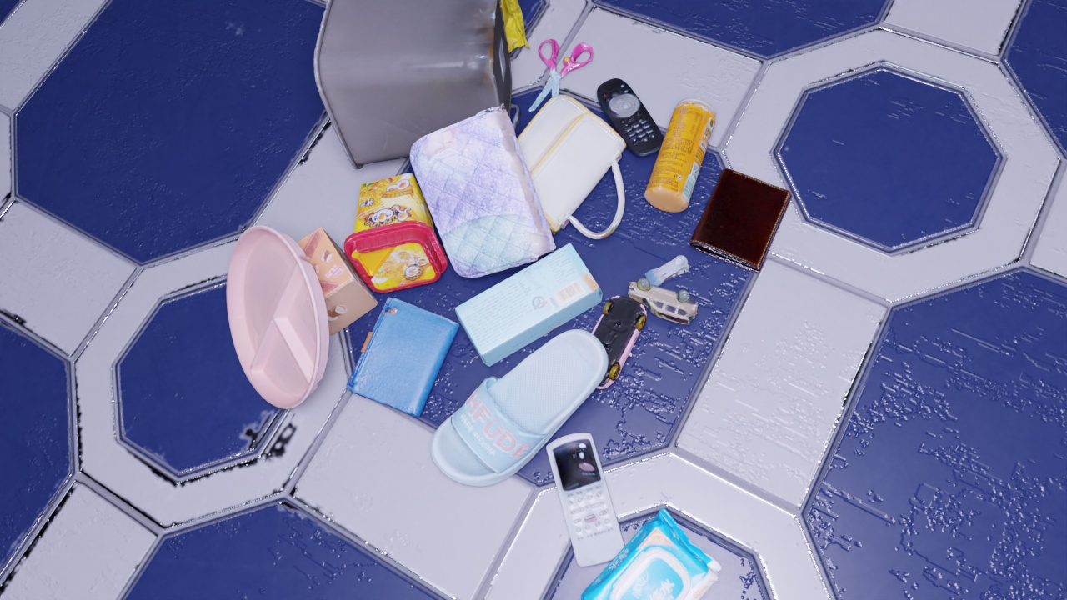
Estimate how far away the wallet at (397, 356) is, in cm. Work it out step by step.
Opposite edges: (422, 308), (381, 403)
Physical size ≈ 13.2 cm
Size in the image = √((422 - 381)² + (403 - 308)²) = 103 px
Focal length ≈ 760 px
Distance = focal length · physical size / size in the image = 760 · 13.2 / 103 = 97.4 cm
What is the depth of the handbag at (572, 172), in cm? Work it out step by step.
Opposite edges: (557, 95), (557, 232)
Physical size ≈ 18.2 cm
Size in the image = 232 - 95 = 137 px
Distance = focal length · physical size / size in the image = 760 · 18.2 / 137 = 101.0 cm
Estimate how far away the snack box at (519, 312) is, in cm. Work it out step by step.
Opposite edges: (469, 339), (588, 270)
Physical size ≈ 17.4 cm
Size in the image = √((588 - 469)² + (339 - 270)²) = 138 px
Distance = focal length · physical size / size in the image = 760 · 17.4 / 138 = 95.8 cm
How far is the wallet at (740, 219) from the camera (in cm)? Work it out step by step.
Opposite edges: (757, 180), (723, 259)
Physical size ≈ 11.1 cm
Size in the image = √((757 - 723)² + (259 - 180)²) = 86 px
Distance = focal length · physical size / size in the image = 760 · 11.1 / 86 = 98.1 cm
